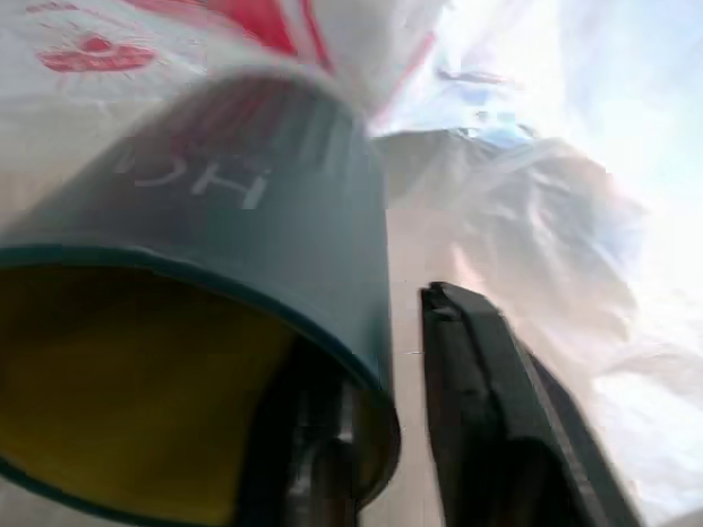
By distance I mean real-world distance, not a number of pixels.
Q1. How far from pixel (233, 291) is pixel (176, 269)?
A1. 0.3 inches

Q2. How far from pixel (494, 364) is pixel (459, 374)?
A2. 0.2 inches

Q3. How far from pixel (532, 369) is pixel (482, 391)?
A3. 0.4 inches

